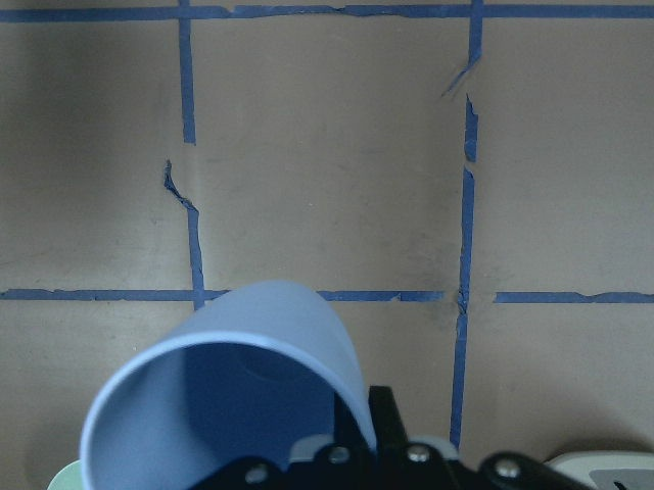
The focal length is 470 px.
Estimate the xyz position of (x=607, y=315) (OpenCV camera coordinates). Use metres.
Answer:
(0.244, 0.066, 0.419)

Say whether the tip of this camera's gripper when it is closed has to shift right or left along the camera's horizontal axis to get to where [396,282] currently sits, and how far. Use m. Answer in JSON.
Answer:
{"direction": "right", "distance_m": 0.045}

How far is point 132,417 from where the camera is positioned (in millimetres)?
151

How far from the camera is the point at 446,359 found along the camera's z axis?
0.429 m

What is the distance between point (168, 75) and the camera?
38.9cm

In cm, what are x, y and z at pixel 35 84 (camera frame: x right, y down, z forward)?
(-24.9, -13.2, 39.3)

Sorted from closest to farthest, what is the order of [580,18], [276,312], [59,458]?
[276,312] < [580,18] < [59,458]

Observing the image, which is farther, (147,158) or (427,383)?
(427,383)

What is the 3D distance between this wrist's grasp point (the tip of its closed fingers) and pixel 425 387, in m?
0.295

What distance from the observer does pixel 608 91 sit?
38.4cm

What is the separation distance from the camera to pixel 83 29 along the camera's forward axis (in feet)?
1.258

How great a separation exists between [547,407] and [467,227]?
0.188 metres

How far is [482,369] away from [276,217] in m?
0.232

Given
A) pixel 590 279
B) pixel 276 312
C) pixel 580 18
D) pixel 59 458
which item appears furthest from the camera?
pixel 59 458

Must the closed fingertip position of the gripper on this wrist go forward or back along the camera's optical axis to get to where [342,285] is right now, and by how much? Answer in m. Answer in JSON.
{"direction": "forward", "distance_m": 0.259}

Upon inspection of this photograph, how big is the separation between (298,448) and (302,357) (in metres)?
0.024

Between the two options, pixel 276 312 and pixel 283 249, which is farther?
pixel 283 249

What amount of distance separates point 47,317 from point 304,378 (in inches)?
12.71

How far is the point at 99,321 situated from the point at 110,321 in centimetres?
1.0

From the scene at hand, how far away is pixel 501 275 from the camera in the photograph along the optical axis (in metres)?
0.414

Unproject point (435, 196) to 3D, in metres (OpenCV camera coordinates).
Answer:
(0.087, -0.039, 0.403)

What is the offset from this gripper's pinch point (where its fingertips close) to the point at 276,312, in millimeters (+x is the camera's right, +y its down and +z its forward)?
(-30, -36, 0)

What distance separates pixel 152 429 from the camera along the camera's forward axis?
159mm

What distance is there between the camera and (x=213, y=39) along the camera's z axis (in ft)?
1.256

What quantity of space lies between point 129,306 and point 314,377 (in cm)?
27.0

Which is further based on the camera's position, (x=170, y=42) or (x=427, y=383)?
(x=427, y=383)

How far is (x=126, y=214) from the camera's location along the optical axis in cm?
41.1
